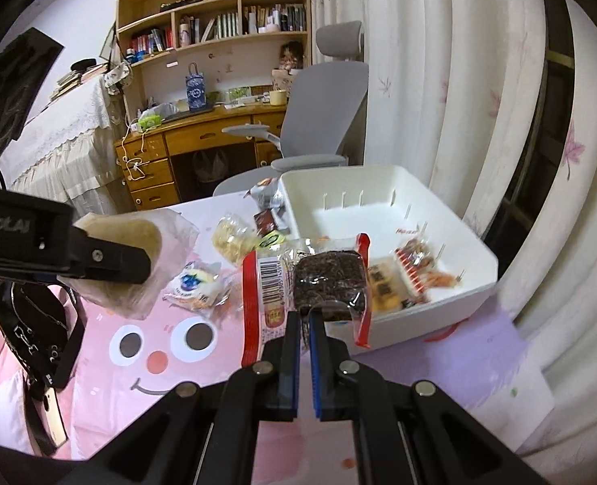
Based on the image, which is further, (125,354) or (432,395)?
(125,354)

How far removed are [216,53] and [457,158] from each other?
1697 mm

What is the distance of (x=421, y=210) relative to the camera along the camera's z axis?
411 millimetres

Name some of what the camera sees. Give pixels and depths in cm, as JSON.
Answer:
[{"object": "bin", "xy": [456, 299], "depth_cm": 21.7}]

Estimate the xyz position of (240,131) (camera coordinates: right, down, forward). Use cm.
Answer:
(-26.7, -51.1, 103.6)

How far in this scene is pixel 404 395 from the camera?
6.6cm

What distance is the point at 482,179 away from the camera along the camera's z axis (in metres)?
0.306

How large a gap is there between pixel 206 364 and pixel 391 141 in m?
0.661

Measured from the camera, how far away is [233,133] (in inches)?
40.49

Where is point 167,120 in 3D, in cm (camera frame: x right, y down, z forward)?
(-78.6, -74.4, 121.6)

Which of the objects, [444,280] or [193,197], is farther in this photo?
[193,197]

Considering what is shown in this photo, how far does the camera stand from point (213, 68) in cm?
133.9

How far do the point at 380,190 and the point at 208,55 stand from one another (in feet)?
5.345

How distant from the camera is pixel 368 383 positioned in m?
0.068

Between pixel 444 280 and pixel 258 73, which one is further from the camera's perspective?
pixel 258 73

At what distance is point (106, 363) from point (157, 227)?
296mm

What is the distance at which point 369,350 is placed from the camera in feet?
0.853

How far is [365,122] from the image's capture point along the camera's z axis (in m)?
0.750
